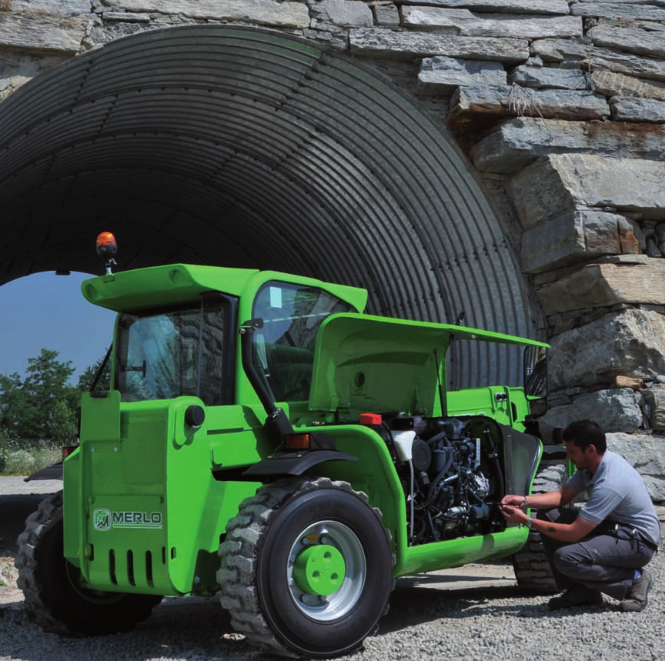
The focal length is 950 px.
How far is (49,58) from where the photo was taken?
8381 millimetres

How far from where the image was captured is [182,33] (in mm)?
8772

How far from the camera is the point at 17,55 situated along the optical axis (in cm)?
829

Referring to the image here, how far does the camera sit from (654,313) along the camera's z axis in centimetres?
902

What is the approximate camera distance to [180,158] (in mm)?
11821

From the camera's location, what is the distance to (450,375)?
10483 millimetres

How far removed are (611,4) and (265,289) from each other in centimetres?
623

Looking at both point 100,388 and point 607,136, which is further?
point 607,136

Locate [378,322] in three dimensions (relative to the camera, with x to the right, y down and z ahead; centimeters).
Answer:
(27, -5, 563)

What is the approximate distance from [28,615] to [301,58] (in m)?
5.77

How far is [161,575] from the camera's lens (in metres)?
4.82

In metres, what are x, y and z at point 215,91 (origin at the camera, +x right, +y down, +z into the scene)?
(-1.24, -2.51, 10.05)

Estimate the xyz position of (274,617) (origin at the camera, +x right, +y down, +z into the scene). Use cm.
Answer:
(-29, 143, 473)

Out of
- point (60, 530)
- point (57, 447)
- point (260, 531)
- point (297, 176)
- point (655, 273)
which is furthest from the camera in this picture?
point (57, 447)

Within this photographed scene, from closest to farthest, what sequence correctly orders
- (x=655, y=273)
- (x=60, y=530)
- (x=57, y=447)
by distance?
(x=60, y=530)
(x=655, y=273)
(x=57, y=447)

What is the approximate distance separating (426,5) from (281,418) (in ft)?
18.5

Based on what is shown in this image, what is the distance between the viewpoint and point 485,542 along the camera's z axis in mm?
5991

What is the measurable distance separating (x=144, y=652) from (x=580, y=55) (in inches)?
284

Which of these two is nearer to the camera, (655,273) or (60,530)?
(60,530)

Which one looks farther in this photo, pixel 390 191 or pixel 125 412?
pixel 390 191

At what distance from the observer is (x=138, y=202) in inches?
551

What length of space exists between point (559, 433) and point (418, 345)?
1735 mm

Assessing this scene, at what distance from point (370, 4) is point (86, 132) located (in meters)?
3.49
